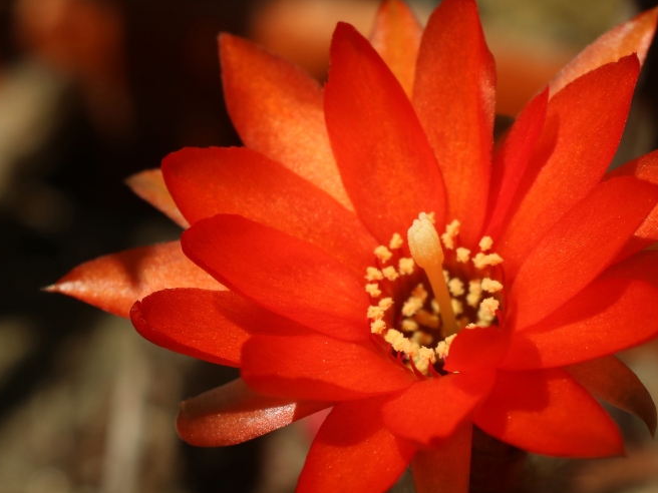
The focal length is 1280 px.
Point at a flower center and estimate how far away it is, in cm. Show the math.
Pixel: (431, 293)
Opposite edges: (397, 357), (459, 223)
Apparent size = √((459 - 397)² + (357 - 223)²) = 148 px
Actual size ≈ 1.0 cm
Distance = focal length × actual size / apparent size = 1280 × 1.0 / 148 = 8.6 cm
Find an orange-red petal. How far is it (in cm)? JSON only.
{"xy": [459, 106], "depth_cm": 8.0}
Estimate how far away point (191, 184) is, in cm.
7.6
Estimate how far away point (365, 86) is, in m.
0.079
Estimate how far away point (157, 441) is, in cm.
11.9
